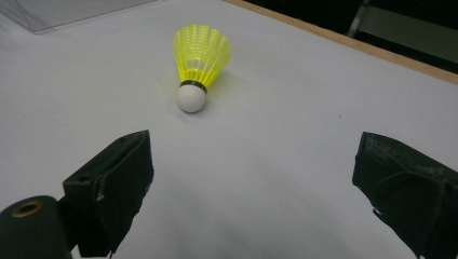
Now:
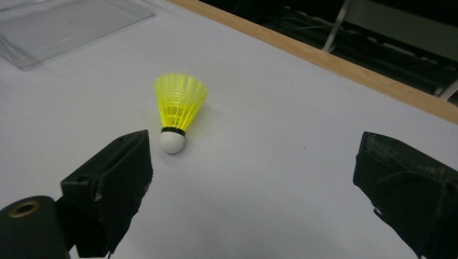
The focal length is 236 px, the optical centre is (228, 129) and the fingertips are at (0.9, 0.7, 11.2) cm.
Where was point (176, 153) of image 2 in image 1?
[195, 112]
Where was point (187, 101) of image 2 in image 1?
[210, 55]
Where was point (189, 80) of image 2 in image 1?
[213, 33]
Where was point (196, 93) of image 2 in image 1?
[219, 48]
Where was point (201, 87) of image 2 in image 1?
[225, 43]
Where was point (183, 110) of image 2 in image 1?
[205, 64]
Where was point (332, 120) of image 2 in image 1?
[364, 95]
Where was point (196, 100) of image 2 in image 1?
[219, 56]
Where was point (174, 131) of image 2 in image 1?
[195, 84]
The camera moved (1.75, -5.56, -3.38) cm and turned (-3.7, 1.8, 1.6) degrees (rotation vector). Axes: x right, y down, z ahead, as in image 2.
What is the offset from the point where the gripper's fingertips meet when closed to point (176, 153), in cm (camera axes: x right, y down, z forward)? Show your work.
Match in image 1: (195, 112)
Lens distortion: small
Corrected for the turn = (195, 112) rotated by (3.7, -1.8, -1.6) degrees = (186, 98)
Disparity in y = 98 − 153 = -55 px
Pixels from centre = 98 − 129 = -31 px
Depth = (focal length × move down − pixels from centre × move ahead) / disparity = (236 × (-5.56) − (-31) × (-3.38)) / (-55) = (-1312.16 − 104.78) / (-55) = -1416.94 / (-55) = 25.8 cm
Right of the camera = (x − centre x) × depth / focal length = (176 − 228) × 25.8 / 236 = -5.7 cm
Down from the camera = (y − centre y) × depth / focal length = (153 − 129) × 25.8 / 236 = 2.6 cm
Offset = (right, down, depth) − fingertips = (-5.7, 2.6, 25.8) − (0.9, 0.7, 11.2) = (-6.6, 1.9, 14.6) cm
Between the fingers? no
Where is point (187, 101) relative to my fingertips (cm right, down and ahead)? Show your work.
Match in image 1: (210, 55)
Lens distortion: small
Corrected for the turn = (210, 55) rotated by (3.7, -1.8, -1.6) degrees = (200, 38)
Disparity in y = 38 − 101 = -63 px
Pixels from centre = 38 − 129 = -91 px
Depth = (focal length × move down − pixels from centre × move ahead) / disparity = (236 × (-5.56) − (-91) × (-3.38)) / (-63) = (-1312.16 − 307.58) / (-63) = -1619.74 / (-63) = 25.7 cm
Right of the camera = (x − centre x) × depth / focal length = (187 − 228) × 25.7 / 236 = -4.5 cm
Down from the camera = (y − centre y) × depth / focal length = (101 − 129) × 25.7 / 236 = -3.0 cm
Offset = (right, down, depth) − fingertips = (-4.5, -3.0, 25.7) − (0.9, 0.7, 11.2) = (-5.4, -3.7, 14.5) cm
Between the fingers? no
